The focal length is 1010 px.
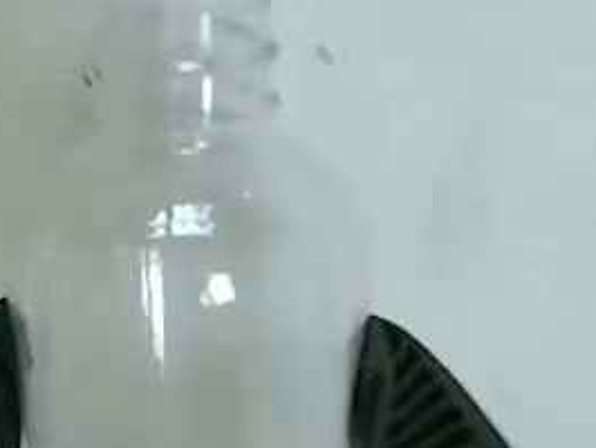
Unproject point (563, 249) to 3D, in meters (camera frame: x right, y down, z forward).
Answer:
(0.040, 0.004, 0.155)

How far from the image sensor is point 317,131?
0.146 metres

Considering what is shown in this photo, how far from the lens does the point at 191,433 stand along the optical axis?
0.499ft

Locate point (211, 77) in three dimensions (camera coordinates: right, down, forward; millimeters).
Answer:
(-12, -21, 141)

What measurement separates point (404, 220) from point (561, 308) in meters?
0.029

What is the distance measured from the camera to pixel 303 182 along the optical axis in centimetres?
14.8

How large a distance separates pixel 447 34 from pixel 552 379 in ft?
0.193

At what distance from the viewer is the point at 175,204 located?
5.65 inches

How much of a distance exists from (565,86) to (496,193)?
1.8 centimetres

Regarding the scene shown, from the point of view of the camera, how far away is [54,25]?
138mm

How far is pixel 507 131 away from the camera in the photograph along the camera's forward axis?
148mm

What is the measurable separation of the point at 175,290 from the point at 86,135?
1.01 inches

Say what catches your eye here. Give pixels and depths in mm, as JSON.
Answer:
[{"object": "uncapped bottle", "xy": [189, 222], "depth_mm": 144}]

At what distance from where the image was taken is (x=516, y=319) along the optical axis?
160mm

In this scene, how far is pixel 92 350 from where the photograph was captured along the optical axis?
14.8cm
